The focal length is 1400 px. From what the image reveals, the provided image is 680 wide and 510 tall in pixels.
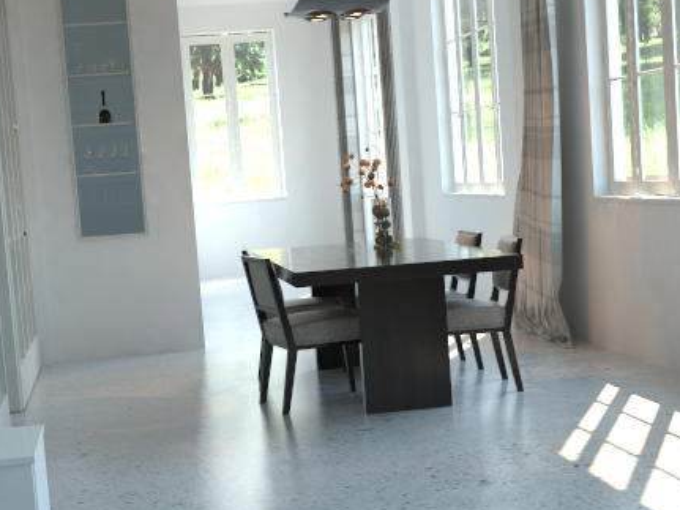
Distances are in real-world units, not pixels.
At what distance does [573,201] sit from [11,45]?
386 centimetres

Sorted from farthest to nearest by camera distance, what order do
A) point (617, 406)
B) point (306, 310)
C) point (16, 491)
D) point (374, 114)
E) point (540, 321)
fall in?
point (374, 114) → point (540, 321) → point (306, 310) → point (617, 406) → point (16, 491)

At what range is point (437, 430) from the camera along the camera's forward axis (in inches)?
246

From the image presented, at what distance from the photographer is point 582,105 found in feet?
28.1

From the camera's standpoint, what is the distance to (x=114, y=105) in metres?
9.70

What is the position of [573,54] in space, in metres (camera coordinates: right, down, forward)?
(1.44, -1.23, 8.65)

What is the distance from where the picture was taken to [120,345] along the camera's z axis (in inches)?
385

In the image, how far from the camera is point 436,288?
6.78 meters

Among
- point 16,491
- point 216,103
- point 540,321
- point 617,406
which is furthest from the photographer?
point 216,103

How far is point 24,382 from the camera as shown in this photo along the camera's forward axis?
783 cm

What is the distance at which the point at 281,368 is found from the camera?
857 centimetres

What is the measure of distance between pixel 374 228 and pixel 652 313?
5.30 ft

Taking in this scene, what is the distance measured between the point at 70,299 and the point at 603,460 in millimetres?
5235

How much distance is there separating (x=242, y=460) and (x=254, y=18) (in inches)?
461

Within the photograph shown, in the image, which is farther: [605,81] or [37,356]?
[37,356]

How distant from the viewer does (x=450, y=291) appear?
8.08m

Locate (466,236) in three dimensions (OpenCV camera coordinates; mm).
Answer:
(730, -108, 8083)

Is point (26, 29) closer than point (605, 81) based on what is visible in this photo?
No

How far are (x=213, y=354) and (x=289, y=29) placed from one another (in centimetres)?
827

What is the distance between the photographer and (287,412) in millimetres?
6912

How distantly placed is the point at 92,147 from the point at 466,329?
3.69 metres

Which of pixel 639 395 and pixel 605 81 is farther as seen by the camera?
pixel 605 81

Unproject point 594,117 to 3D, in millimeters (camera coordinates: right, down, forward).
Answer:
(1529, -823, 8440)
